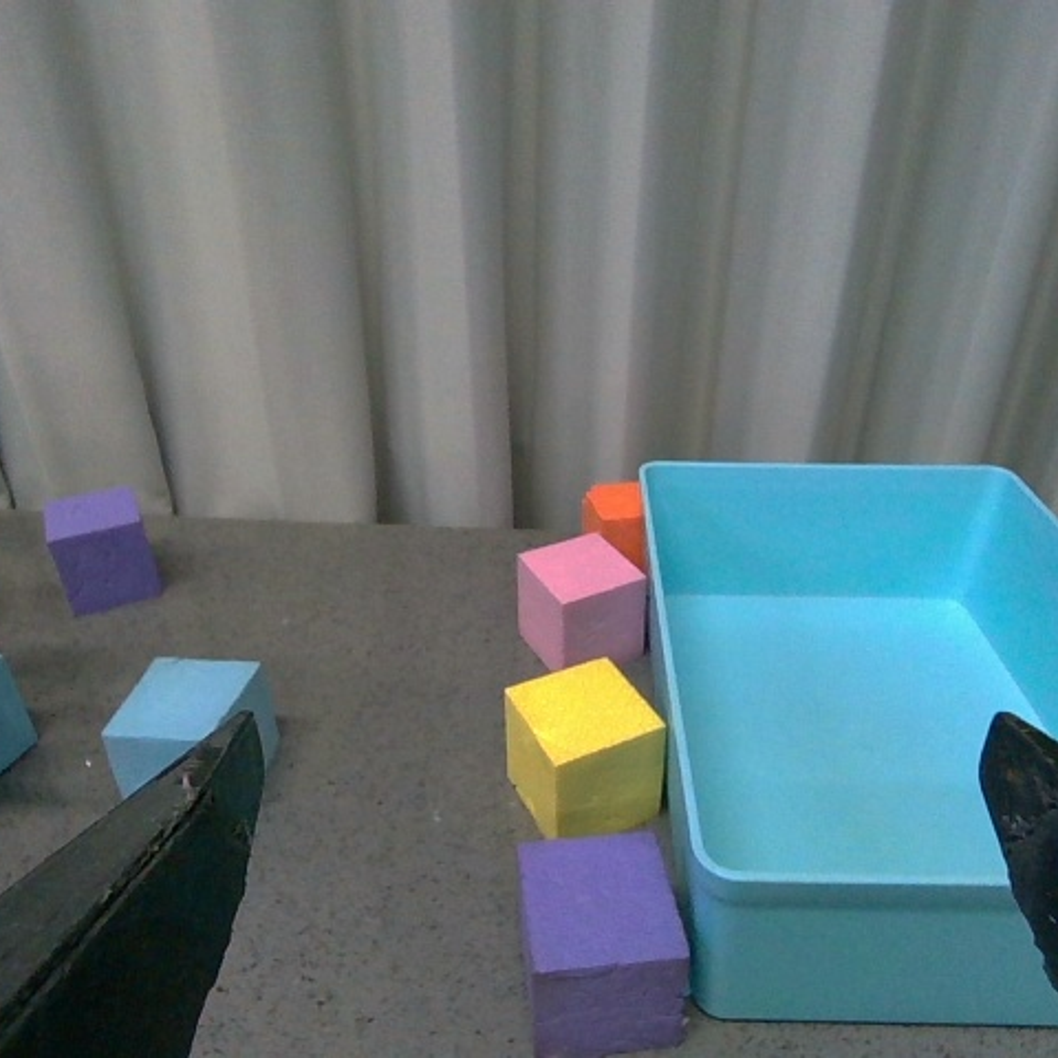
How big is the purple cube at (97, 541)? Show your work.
True span ≈ 8.1 cm
Edges: (85, 494), (115, 605)
Span in pixels = √((115 − 85)² + (605 − 494)²) = 115 px
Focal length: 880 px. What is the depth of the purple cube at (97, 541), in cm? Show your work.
Distance = focal length × true span ÷ span in pixels = 880 × 8.1 ÷ 115 = 62.0 cm
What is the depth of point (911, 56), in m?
0.562
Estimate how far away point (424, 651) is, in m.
0.570
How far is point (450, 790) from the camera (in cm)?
46.5
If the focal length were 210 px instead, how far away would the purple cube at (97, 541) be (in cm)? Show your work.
Distance = focal length × true span ÷ span in pixels = 210 × 8.1 ÷ 115 = 14.8 cm
